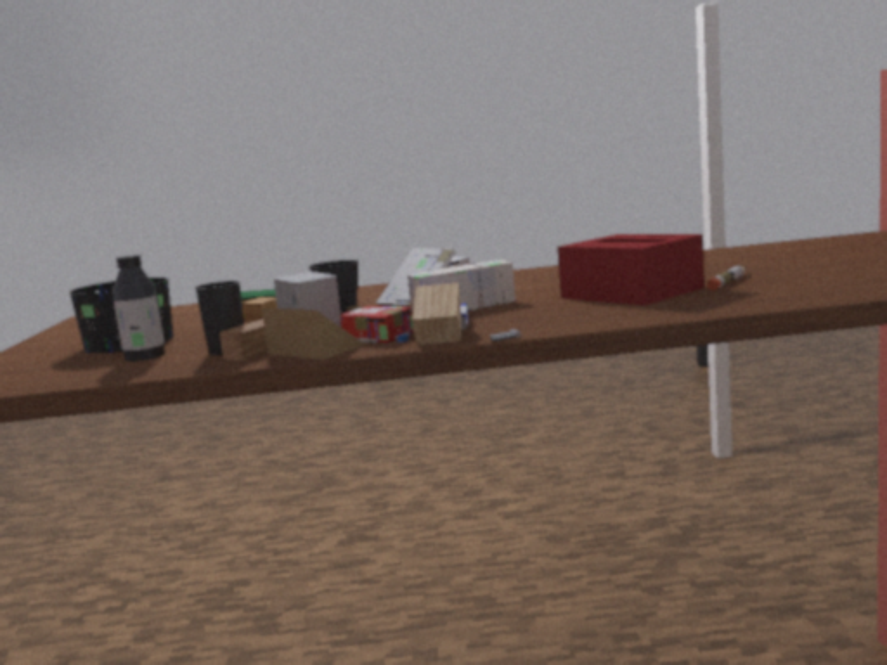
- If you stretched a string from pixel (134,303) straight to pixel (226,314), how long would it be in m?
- 0.119 m
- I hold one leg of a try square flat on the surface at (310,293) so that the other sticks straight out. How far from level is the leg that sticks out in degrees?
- 0°
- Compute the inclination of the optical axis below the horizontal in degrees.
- 12°
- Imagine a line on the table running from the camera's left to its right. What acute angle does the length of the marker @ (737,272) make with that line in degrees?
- 54°
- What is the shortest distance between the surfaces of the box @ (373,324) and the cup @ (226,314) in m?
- 0.123 m
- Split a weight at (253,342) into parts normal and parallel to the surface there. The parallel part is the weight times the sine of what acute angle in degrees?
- 90°
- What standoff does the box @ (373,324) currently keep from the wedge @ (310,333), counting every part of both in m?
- 0.007 m
